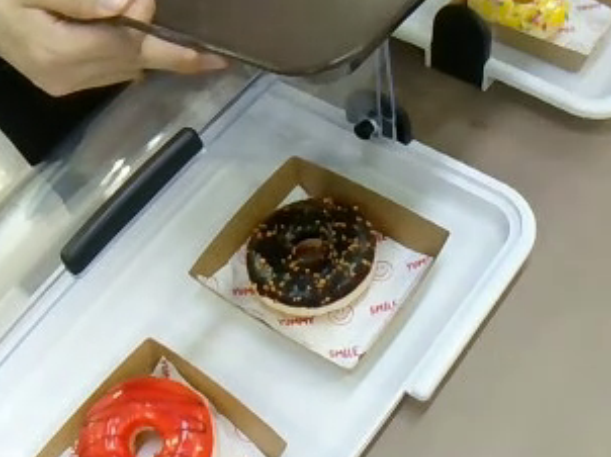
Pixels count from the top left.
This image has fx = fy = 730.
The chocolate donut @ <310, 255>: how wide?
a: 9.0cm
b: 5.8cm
a: 9.0cm
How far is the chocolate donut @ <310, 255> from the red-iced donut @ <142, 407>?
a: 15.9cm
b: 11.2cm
a: 15.9cm
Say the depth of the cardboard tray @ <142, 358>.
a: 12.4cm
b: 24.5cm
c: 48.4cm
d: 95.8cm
c: 48.4cm
